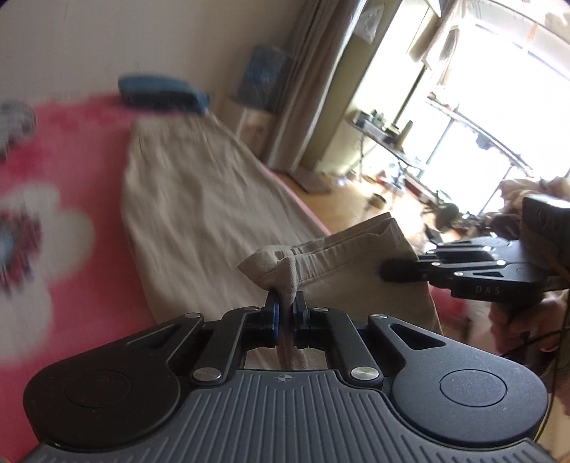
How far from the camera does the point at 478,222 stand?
135.0 cm

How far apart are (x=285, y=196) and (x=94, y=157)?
0.31 m

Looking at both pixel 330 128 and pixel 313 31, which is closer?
pixel 313 31

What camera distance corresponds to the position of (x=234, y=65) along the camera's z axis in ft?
4.45

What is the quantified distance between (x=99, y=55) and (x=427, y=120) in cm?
278.7

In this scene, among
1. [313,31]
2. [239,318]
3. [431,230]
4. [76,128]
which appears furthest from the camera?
[431,230]

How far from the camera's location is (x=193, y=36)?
1079 millimetres

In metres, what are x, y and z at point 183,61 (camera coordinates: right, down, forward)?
(-0.566, -0.954, 1.169)

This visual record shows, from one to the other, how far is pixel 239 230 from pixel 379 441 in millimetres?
281

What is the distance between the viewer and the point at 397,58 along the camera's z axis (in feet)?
4.76

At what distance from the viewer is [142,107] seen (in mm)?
506

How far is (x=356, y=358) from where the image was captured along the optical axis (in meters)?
0.07

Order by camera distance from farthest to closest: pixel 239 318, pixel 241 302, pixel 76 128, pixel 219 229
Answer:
pixel 76 128
pixel 219 229
pixel 241 302
pixel 239 318

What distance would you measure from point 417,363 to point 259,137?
166.5 centimetres

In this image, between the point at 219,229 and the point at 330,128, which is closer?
the point at 219,229

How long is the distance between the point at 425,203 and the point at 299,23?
199.7 cm

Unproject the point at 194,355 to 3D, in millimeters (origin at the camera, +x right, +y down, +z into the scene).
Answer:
(-29, 39, 76)

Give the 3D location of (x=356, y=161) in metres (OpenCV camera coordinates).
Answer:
(0.549, -0.574, 1.995)

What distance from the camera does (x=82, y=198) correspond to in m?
0.26

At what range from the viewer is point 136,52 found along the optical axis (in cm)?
96.4

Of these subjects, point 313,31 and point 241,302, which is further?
point 313,31

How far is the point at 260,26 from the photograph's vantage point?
1223mm

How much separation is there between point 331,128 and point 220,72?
81.2 centimetres
